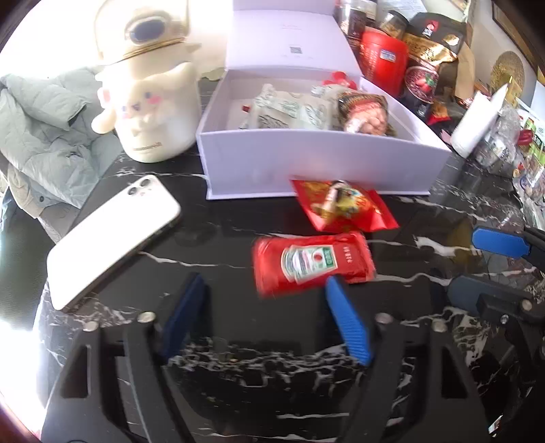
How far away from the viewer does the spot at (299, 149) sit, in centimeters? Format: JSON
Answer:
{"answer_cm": 13.4}
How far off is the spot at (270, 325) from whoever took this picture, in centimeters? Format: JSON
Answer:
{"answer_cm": 10.8}
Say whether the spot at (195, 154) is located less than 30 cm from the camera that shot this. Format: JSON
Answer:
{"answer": true}
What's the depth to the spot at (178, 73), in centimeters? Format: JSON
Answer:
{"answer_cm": 11.7}
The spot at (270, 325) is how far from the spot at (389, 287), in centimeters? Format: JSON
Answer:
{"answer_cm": 8.4}
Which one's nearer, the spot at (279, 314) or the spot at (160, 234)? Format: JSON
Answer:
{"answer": "spot at (279, 314)"}
